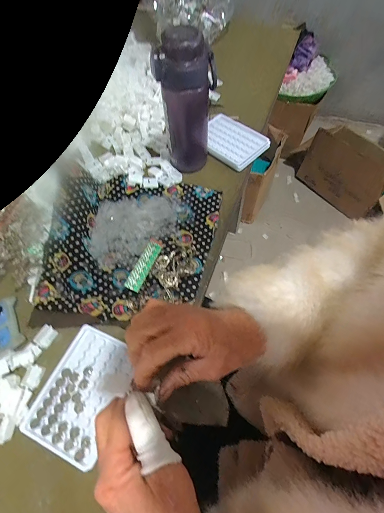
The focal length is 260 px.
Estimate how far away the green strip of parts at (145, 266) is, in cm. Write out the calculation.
Edges: (157, 240), (130, 290)
Physical size: about 8.6 cm
Apparent size = sqrt((157 - 130)^2 + (290 - 240)^2) = 57 px
Distance = focal length * physical size / apparent size = 260 * 8.6 / 57 = 39.2 cm
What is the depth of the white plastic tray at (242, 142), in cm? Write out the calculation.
Edges: (208, 120), (265, 151)
Physical size: about 12.9 cm
Apparent size = sqrt((265 - 208)^2 + (151 - 120)^2) = 65 px
Distance = focal length * physical size / apparent size = 260 * 12.9 / 65 = 51.6 cm
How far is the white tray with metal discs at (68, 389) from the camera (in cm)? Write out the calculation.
Edges: (121, 340), (53, 453)
Physical size: about 16.0 cm
Apparent size = sqrt((121 - 53)^2 + (453 - 340)^2) = 132 px
Distance = focal length * physical size / apparent size = 260 * 16.0 / 132 = 31.5 cm
